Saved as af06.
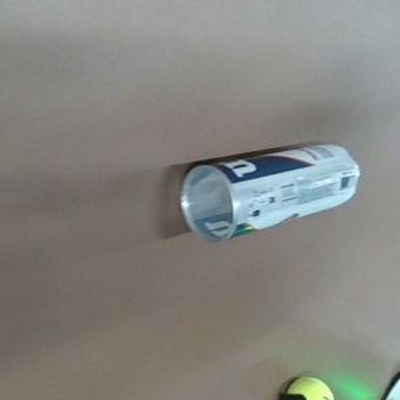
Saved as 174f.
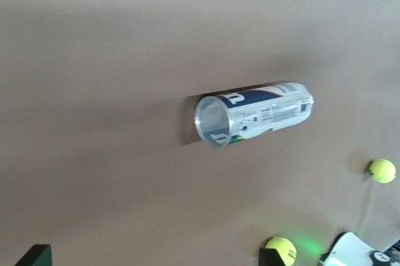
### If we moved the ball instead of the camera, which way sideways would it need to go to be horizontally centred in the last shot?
left

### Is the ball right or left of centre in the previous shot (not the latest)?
right

